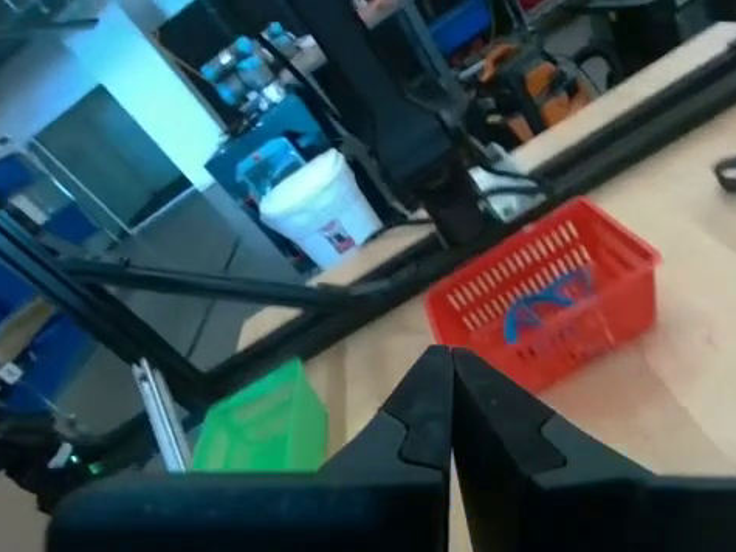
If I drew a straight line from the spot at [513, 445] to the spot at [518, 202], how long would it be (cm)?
47.0 cm
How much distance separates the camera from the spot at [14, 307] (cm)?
346.7 cm
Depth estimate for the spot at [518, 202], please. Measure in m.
0.504 m
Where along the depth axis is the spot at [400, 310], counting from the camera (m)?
0.532 m
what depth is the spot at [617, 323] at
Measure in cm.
31.3 cm
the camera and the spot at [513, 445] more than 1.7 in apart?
yes
